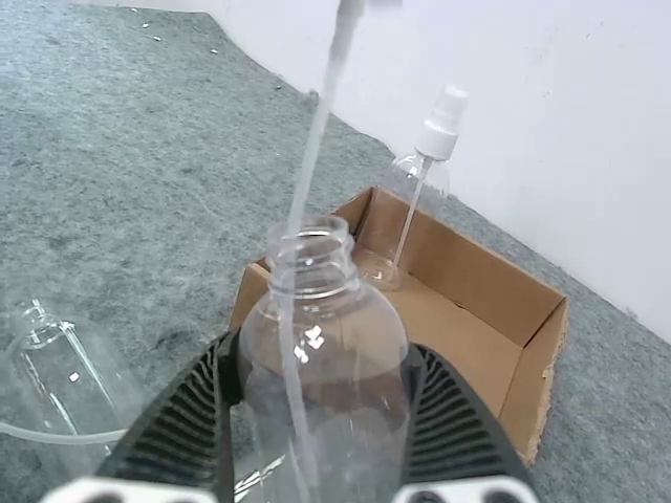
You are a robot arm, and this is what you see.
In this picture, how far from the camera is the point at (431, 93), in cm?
53.5 cm
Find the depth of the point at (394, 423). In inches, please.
4.4 in
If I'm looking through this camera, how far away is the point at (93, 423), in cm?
20.3 cm
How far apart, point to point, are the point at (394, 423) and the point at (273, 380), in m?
0.030 m
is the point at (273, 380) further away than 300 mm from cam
no
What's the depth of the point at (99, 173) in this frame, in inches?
13.2 in
